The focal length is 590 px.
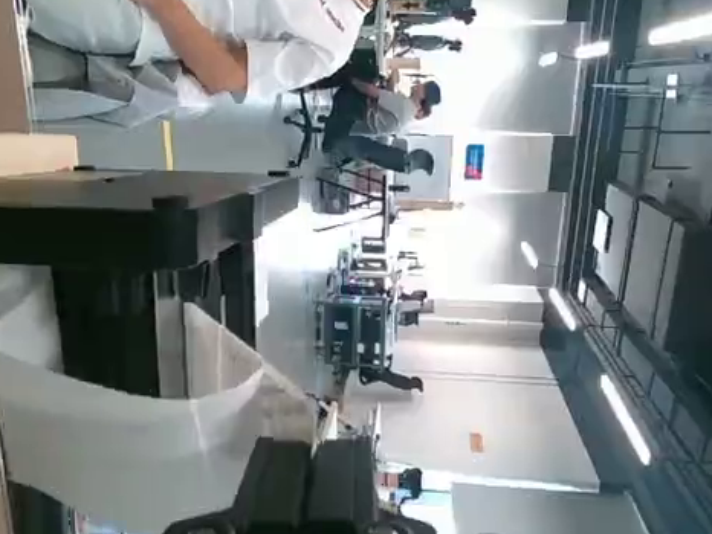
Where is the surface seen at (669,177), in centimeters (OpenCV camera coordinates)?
(298.7, -85.0, 563.8)

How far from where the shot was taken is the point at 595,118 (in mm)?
6234

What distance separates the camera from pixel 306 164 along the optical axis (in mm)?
4972

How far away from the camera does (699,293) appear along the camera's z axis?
4905 mm

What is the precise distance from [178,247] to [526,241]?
6.599 metres

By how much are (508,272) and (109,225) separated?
261.08 inches

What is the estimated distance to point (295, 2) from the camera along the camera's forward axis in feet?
3.868

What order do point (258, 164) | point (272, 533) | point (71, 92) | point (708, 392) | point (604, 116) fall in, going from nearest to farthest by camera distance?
point (272, 533), point (71, 92), point (258, 164), point (708, 392), point (604, 116)

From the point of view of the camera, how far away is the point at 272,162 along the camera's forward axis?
4.070 m

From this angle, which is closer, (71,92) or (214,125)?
(71,92)

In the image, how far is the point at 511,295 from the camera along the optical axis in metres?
6.630

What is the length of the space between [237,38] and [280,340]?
3.496 metres

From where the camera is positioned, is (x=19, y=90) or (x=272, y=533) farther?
(x=19, y=90)

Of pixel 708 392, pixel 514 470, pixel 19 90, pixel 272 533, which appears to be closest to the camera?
pixel 272 533

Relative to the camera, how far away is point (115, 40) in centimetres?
101.3

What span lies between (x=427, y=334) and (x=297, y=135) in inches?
127.57

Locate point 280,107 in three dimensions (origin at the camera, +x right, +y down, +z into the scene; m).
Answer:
(-0.533, -1.123, 4.184)

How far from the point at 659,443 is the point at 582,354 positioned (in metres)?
1.584

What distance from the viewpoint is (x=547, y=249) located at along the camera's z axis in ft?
21.335

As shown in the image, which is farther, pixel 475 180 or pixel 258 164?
pixel 475 180

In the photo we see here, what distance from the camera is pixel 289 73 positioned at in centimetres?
124.0

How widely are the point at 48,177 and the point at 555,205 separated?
21.458 feet

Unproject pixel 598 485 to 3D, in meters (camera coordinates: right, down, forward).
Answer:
(2.260, 2.050, 5.453)
